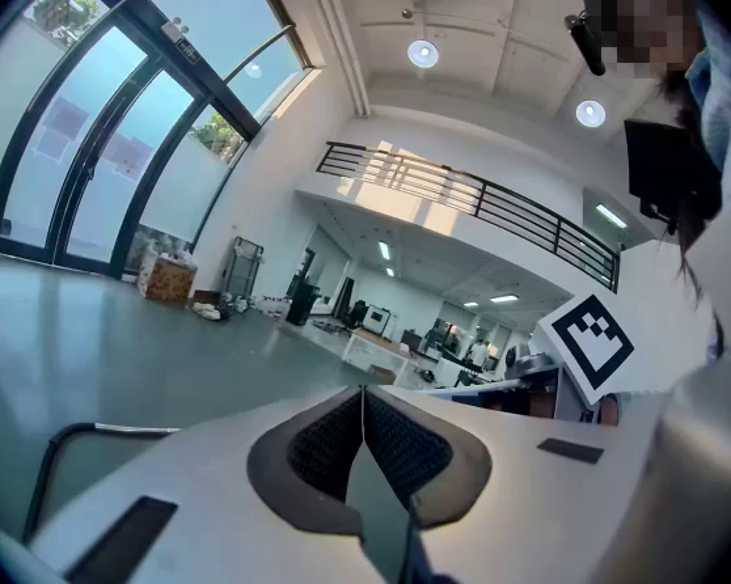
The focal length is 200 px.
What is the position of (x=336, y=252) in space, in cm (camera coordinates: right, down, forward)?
(-99.6, -136.0, 659.7)

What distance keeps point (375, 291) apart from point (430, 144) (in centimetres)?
536.9

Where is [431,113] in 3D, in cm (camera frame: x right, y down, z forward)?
(128.3, -338.7, 290.5)

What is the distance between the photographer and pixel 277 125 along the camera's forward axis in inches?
90.55

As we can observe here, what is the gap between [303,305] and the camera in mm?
4554

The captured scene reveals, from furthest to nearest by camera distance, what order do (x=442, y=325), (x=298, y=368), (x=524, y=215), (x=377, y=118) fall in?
1. (x=442, y=325)
2. (x=377, y=118)
3. (x=524, y=215)
4. (x=298, y=368)

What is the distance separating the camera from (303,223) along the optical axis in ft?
13.26

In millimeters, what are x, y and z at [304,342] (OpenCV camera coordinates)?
(-936, 782, 2930)

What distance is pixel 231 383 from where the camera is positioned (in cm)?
122.6

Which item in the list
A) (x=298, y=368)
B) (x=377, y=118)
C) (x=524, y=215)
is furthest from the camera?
(x=377, y=118)

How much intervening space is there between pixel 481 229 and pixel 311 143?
3304 millimetres

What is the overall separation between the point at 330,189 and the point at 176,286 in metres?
2.76

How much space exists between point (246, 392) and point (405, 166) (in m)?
3.86

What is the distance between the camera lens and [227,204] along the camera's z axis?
229.2cm

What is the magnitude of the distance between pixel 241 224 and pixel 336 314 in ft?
15.50

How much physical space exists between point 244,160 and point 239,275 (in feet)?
5.79

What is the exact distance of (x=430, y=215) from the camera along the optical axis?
2.80 metres

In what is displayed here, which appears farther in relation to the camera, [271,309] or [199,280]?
[271,309]

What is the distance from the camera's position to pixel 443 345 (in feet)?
22.94

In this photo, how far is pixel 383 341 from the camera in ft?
10.75

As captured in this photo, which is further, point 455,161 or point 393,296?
point 393,296

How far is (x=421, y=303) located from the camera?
7097 millimetres
